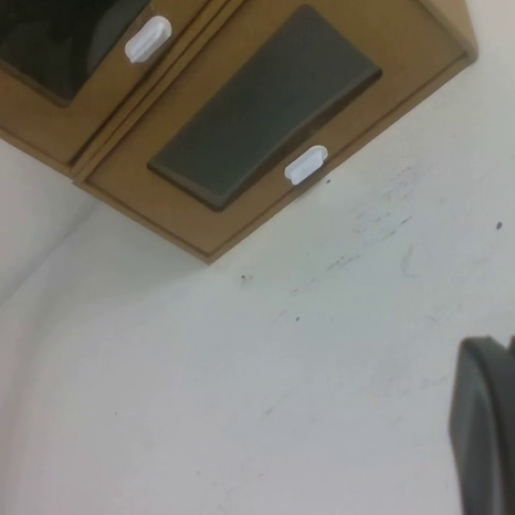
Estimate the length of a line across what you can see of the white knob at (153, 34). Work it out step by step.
Real size ≈ 3.8 cm
Opposite edges: (129, 59), (168, 20)
Size in the image = √((168 - 129)² + (59 - 20)²) = 55 px
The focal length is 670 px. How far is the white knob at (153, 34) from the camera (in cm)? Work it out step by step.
Distance from the camera = focal length × real size / size in the image = 670 × 3.8 / 55 = 46.3 cm
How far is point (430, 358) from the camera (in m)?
0.339
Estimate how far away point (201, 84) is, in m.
0.458
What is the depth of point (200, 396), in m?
0.509
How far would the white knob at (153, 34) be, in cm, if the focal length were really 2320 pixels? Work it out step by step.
Distance from the camera = focal length × real size / size in the image = 2320 × 3.8 / 55 = 160.3 cm
